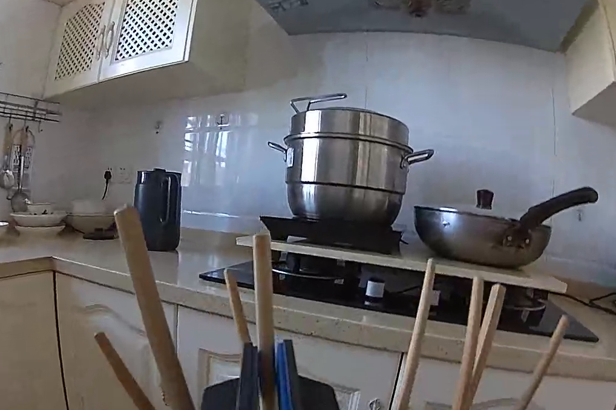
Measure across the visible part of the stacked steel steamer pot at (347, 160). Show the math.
Physical size ≈ 28.4 cm
Edge pixels: (286, 136), (402, 197)
Apparent size = √((402 − 286)² + (197 − 136)²) = 131 px
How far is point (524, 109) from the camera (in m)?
0.823
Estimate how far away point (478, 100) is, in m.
0.883
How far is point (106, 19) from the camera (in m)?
1.042
